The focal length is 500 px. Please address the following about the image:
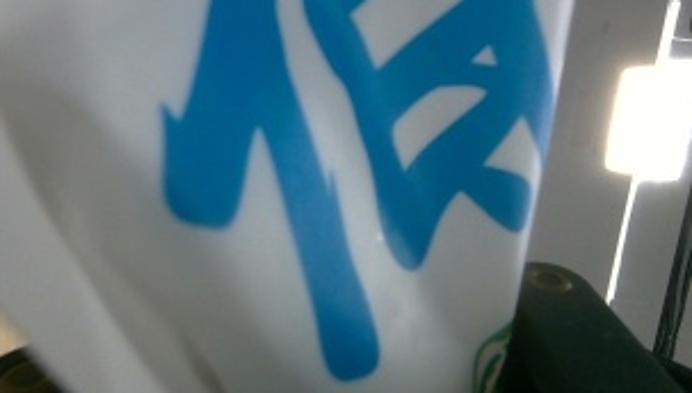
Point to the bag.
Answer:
(279, 122)

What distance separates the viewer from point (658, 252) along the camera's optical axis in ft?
6.85

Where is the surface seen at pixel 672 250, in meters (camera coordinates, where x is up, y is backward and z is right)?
(-0.207, -2.076, 1.282)

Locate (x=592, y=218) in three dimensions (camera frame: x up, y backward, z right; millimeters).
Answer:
(-84, -2107, 996)

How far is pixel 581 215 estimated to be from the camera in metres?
2.11

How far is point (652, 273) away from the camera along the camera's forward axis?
83.13 inches

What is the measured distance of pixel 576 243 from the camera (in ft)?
7.03

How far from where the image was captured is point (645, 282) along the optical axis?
6.984 feet

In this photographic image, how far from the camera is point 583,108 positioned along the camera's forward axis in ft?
6.64

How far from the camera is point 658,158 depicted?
1766 mm

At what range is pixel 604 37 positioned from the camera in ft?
6.40
